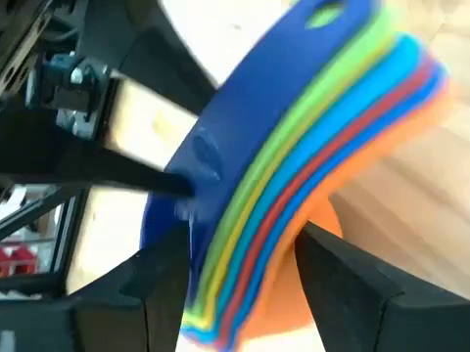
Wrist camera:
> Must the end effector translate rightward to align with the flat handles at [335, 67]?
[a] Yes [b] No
a
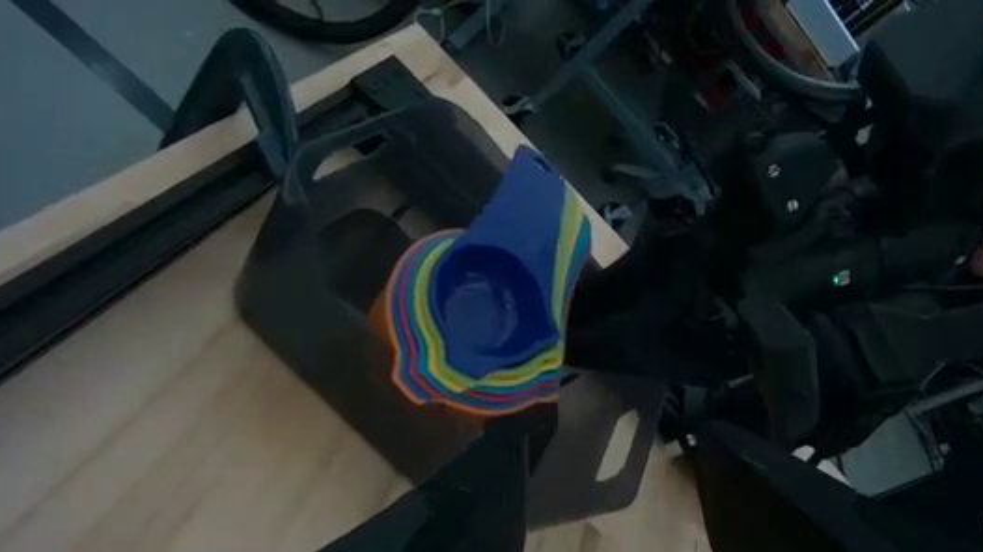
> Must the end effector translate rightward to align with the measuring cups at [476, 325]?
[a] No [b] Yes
a
